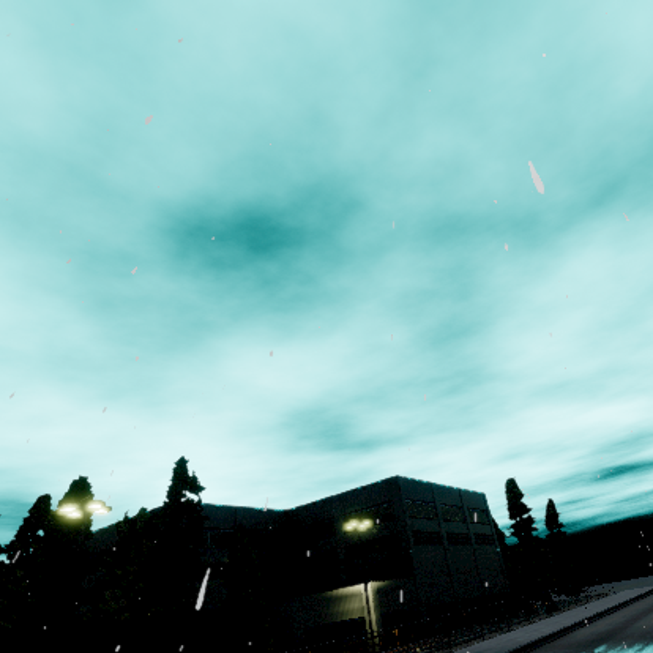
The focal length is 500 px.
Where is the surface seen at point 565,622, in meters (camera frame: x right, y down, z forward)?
(18.43, 22.47, 37.01)

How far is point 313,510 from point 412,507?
40.2ft

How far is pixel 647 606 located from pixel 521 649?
2204 centimetres

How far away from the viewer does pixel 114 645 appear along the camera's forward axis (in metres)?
18.9

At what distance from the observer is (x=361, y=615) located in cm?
4347

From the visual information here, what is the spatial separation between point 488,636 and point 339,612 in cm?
1339

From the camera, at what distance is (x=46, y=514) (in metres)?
52.3

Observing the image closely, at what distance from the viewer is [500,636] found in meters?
35.6

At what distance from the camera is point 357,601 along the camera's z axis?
1740 inches

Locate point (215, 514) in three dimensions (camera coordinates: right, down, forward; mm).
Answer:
(-11068, 19741, 54525)

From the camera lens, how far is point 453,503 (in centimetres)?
6297

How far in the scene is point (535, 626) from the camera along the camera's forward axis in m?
37.9

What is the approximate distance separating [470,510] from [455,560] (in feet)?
34.1

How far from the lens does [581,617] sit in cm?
3845

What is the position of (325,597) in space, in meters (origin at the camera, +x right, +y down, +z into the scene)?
(0.38, 24.53, 46.32)

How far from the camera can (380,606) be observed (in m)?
44.0

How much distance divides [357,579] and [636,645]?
117ft
